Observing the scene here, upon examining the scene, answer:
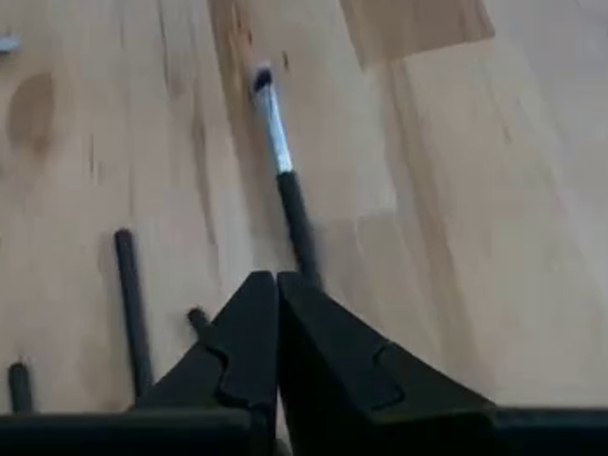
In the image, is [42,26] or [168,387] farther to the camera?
[42,26]

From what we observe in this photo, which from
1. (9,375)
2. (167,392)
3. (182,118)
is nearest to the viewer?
(167,392)

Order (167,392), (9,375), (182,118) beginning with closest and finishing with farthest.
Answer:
(167,392), (9,375), (182,118)

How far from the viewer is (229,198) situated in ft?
0.551

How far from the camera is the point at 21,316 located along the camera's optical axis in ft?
0.516

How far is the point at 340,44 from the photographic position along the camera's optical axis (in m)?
0.183

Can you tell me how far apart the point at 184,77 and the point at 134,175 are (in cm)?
3.8

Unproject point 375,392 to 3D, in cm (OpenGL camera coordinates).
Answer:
(0.7, -1.8, -6.5)

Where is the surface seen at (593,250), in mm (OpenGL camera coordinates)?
(77, -6, -164)

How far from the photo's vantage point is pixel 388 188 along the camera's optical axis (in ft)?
0.555

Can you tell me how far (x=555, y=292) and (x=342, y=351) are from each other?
105 millimetres

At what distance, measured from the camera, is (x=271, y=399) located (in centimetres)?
6.2

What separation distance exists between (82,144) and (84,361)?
0.068m

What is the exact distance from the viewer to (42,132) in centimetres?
17.5

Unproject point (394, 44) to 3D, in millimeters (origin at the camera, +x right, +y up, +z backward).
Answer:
(28, 59, -183)

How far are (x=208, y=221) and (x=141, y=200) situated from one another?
0.074ft

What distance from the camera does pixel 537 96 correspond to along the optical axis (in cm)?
17.7

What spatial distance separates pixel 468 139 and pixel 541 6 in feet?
0.176

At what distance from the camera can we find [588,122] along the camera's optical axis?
175 millimetres

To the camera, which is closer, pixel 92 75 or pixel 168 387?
pixel 168 387

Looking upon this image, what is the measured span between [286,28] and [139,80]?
5.2 centimetres

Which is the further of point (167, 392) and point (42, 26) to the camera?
point (42, 26)

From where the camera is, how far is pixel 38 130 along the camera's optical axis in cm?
17.5
